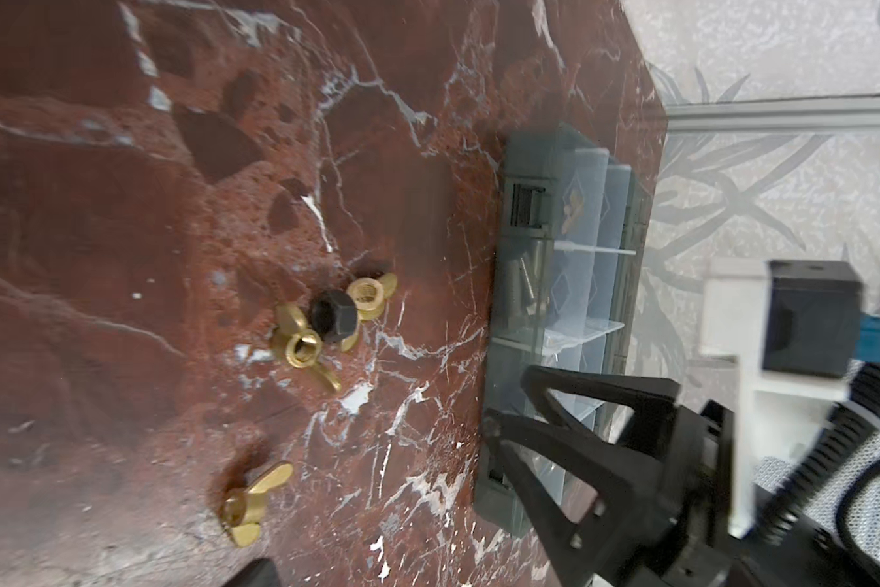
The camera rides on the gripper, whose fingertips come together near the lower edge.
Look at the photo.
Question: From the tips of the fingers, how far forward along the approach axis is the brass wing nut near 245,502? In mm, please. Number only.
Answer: 73

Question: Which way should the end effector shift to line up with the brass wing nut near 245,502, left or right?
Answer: left

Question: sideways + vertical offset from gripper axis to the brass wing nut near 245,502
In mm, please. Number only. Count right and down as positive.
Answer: (-109, 55)

